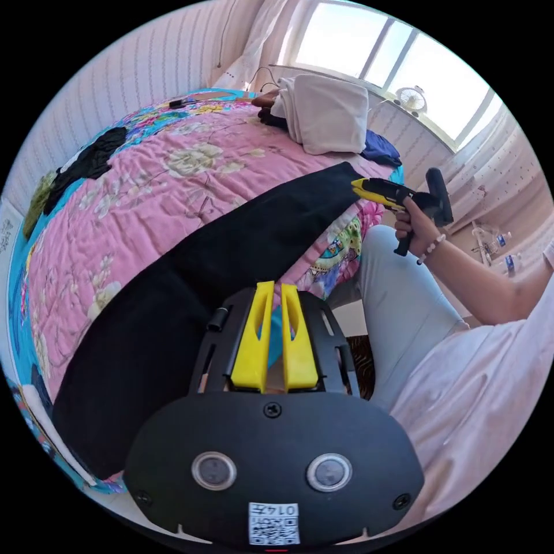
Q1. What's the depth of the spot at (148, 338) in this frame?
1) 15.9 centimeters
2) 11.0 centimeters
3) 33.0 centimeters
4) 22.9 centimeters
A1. 4) 22.9 centimeters

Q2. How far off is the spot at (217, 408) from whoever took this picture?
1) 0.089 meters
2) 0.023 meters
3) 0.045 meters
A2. 3) 0.045 meters

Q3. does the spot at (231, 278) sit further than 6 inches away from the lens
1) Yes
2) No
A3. 1) Yes

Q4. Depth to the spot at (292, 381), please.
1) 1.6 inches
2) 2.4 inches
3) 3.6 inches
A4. 2) 2.4 inches

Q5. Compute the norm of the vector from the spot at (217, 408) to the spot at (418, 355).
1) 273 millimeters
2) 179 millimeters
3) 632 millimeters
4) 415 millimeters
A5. 4) 415 millimeters

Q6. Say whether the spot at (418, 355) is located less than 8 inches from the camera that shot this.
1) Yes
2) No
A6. 2) No

